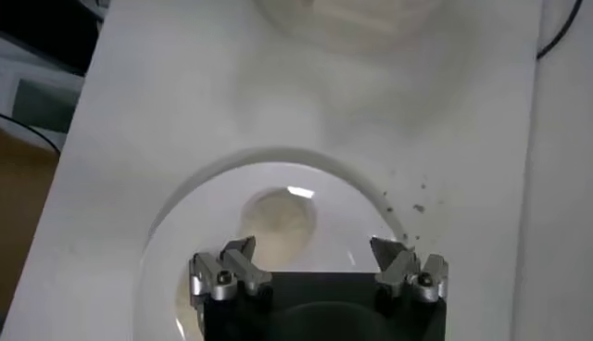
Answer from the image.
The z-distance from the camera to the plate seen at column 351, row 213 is 37.5 centimeters.
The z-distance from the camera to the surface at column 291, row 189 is 36.8 centimeters.
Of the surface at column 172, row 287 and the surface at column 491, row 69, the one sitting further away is the surface at column 491, row 69.
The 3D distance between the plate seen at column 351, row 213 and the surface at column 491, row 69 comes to 30.1 centimeters.
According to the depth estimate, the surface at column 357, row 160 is 40.2 centimeters from the camera.
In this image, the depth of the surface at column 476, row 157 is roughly 42.1 centimeters.
